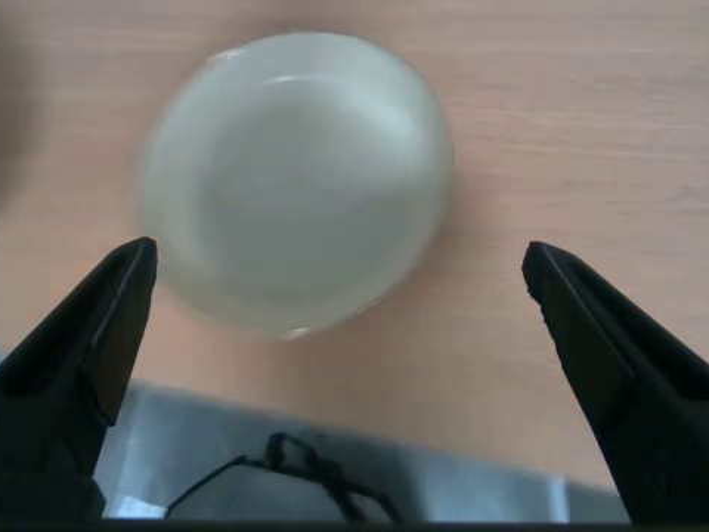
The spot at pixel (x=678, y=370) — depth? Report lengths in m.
Looks like 0.085 m.
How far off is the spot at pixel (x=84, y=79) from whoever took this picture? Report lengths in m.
Depth: 0.274 m.
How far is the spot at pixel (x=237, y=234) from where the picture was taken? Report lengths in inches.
It's roughly 9.2 in from the lens.
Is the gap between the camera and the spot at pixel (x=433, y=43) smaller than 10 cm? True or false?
false
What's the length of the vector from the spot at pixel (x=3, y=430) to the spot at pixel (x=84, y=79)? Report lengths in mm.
Close to 274 mm.
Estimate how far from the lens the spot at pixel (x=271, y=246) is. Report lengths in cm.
Its depth is about 23.0 cm.
